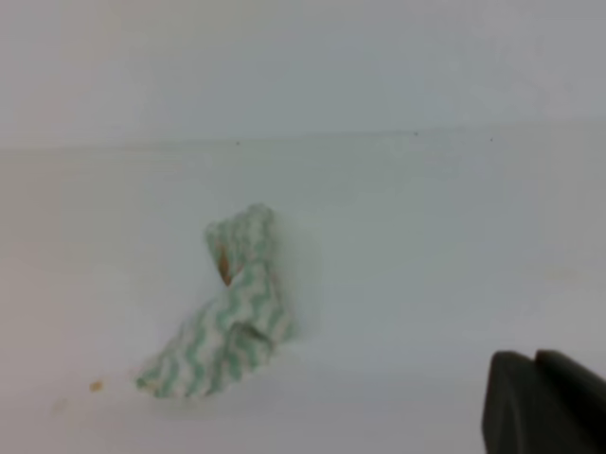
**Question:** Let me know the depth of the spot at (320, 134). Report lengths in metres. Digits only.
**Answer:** 0.627

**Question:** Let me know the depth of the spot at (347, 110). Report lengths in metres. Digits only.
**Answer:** 0.620

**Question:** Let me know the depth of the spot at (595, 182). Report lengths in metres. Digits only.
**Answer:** 0.524

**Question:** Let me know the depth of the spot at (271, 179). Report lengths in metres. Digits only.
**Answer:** 0.558

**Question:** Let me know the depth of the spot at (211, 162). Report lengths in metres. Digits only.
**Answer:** 0.585

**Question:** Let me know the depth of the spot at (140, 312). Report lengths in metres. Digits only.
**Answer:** 0.415

